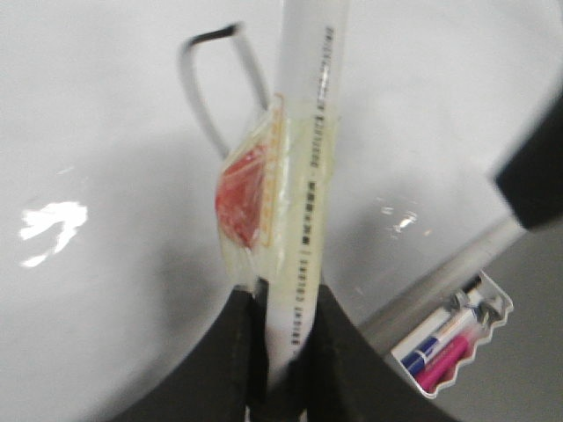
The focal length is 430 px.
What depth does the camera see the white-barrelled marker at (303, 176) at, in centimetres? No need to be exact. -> 10
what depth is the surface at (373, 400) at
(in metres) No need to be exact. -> 0.07
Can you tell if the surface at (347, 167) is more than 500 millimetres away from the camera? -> no
